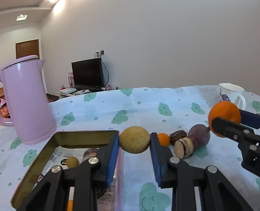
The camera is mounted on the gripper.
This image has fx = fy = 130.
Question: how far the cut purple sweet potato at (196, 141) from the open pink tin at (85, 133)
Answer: ~22.0 centimeters

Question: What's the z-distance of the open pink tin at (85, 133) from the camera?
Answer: ~24.3 centimeters

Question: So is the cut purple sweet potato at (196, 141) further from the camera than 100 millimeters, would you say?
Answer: yep

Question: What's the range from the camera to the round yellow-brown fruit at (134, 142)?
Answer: ~10.5 centimeters

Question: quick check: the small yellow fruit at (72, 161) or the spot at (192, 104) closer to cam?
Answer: the small yellow fruit at (72, 161)

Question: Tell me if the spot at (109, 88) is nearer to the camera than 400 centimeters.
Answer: yep

